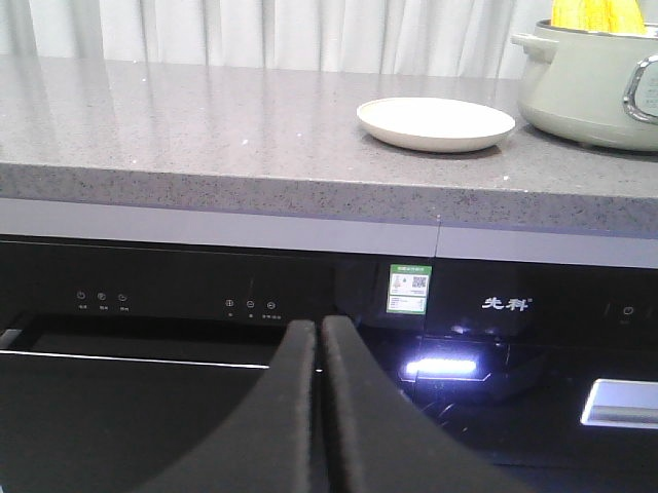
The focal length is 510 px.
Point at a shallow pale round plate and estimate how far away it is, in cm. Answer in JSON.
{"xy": [418, 123], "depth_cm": 69.6}
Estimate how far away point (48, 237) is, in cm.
56.6
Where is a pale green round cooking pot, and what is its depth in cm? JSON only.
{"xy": [588, 82], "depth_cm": 58.7}
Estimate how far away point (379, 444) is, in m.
0.069
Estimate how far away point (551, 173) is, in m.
0.551
